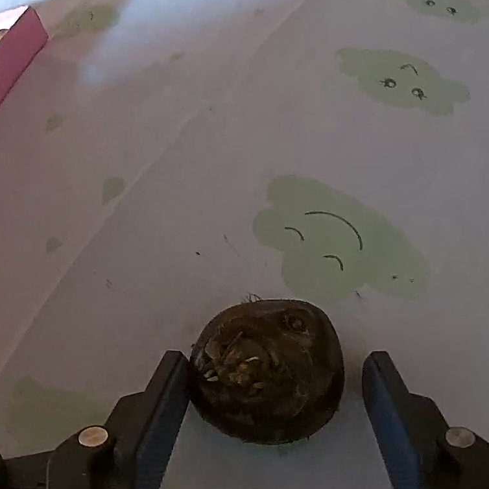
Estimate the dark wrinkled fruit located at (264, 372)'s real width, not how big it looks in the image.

4.4cm

